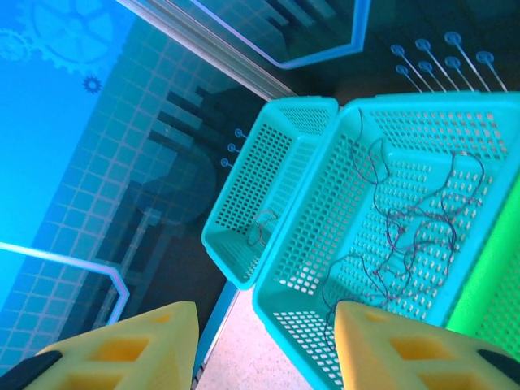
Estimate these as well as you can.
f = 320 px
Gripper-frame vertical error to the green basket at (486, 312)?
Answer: down by 0.133 m
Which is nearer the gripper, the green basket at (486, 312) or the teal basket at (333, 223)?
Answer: the green basket
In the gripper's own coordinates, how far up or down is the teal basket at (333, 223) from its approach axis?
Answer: down by 0.188 m
